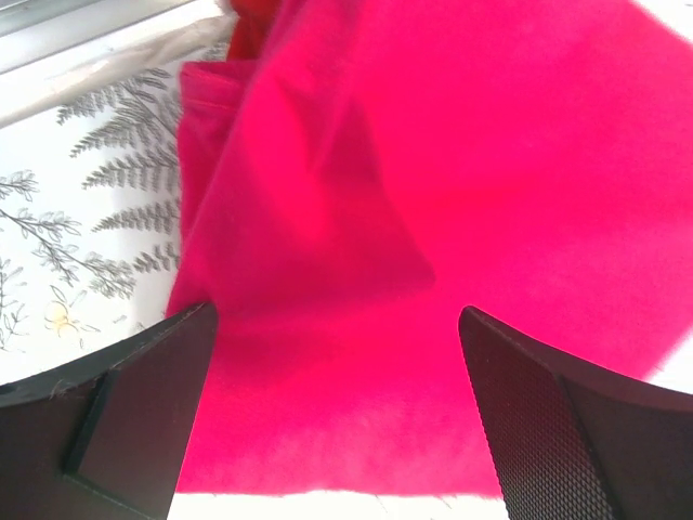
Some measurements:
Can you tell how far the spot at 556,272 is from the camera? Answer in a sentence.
The range from the camera to the spot at 556,272 is 7.7 in.
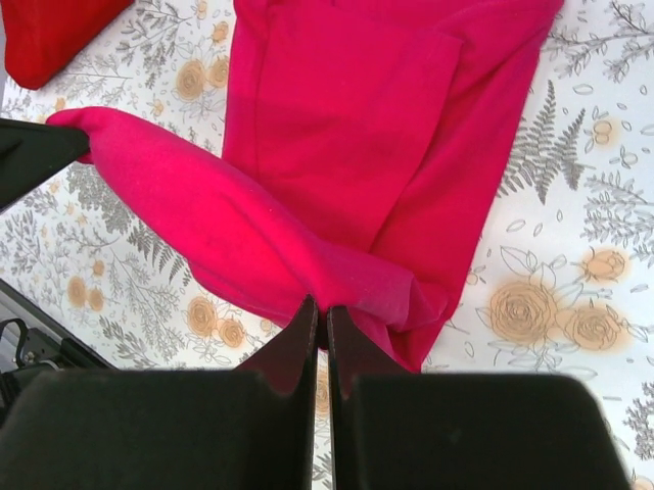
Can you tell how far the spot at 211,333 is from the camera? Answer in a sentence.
The range from the camera to the spot at 211,333 is 15.6 in.
